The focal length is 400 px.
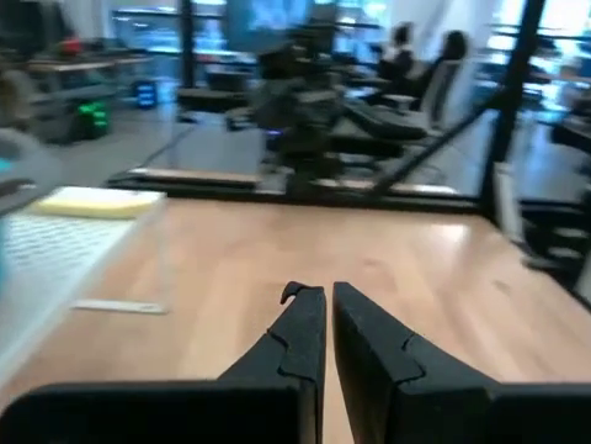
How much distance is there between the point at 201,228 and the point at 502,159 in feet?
1.813

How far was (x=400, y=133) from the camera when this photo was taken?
107.9 centimetres

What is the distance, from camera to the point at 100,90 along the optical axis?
16.100ft

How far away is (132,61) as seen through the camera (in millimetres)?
5124

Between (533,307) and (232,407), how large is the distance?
550 mm

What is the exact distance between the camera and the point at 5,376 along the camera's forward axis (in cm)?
17.7

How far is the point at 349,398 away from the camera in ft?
0.286

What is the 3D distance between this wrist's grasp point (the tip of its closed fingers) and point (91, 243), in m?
0.233

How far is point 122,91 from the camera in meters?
5.138

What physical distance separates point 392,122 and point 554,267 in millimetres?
629

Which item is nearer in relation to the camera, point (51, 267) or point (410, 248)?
point (51, 267)

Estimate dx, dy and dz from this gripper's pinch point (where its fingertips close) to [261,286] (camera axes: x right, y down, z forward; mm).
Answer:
(-51, 60, 386)

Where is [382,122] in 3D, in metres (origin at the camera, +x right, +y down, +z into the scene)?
(0.236, -0.271, 1.094)

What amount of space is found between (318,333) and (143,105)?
19.565ft

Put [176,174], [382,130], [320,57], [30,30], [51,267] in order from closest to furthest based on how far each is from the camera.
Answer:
[51,267] → [320,57] → [176,174] → [382,130] → [30,30]

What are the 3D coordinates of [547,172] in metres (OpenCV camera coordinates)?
(2.261, -0.448, 3.597)

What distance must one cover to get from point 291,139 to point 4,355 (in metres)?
0.609

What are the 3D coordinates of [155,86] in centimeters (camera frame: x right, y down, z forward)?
(-193.1, -186.0, 546.5)

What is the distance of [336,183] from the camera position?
0.821m

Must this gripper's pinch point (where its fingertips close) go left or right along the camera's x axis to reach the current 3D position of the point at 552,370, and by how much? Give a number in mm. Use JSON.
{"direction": "right", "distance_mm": 243}

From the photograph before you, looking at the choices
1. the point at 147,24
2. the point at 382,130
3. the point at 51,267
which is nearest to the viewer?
the point at 51,267

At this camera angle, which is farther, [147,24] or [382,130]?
[147,24]

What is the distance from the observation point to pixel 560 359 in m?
0.406

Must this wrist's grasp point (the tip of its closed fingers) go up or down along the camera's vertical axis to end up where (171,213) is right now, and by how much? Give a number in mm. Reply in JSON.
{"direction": "up", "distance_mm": 34}

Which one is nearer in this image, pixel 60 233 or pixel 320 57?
pixel 60 233

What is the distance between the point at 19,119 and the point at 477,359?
5145 mm

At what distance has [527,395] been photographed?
0.116 feet
